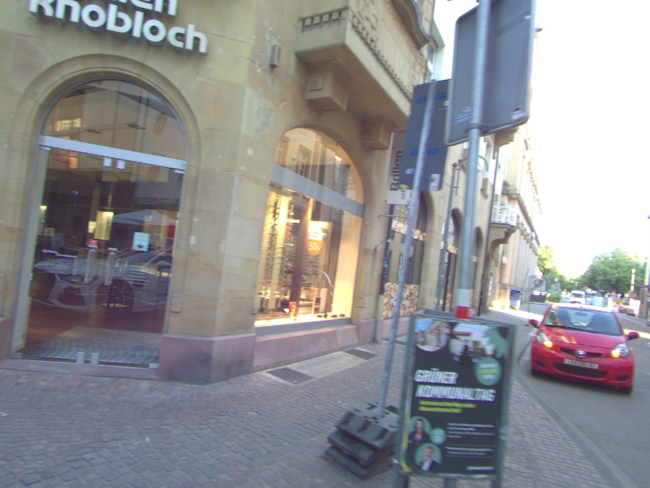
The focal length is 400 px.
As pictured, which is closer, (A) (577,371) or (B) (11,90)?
(B) (11,90)

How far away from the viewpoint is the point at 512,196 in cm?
2654

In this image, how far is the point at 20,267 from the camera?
4.00 m

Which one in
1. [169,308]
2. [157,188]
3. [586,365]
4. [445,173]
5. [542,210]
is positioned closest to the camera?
[445,173]

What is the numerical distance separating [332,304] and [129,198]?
43.2ft

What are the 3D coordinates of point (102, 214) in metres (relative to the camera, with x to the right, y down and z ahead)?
(-9.01, -1.16, 15.94)

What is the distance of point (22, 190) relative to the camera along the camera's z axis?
3914mm

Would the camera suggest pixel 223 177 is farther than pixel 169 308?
No

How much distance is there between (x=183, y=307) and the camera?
887 centimetres

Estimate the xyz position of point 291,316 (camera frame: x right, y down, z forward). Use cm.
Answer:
(-53, 112, 634)

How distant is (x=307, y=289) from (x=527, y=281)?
1436 centimetres

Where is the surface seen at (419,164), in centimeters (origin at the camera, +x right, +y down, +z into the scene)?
(78, -62, 334)

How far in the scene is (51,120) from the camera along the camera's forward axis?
14.6 ft

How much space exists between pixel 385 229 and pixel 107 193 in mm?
12966

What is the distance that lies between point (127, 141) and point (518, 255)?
2939 centimetres

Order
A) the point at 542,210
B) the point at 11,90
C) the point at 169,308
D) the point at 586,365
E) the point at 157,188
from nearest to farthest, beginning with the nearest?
the point at 11,90
the point at 586,365
the point at 169,308
the point at 157,188
the point at 542,210

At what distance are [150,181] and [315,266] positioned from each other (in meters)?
8.75

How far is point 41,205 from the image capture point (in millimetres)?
4402

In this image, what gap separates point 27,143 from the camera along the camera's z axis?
3929 mm

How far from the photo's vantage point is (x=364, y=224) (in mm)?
7744

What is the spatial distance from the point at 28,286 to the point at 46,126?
1.71 meters

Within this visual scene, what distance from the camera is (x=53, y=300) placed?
7577 millimetres
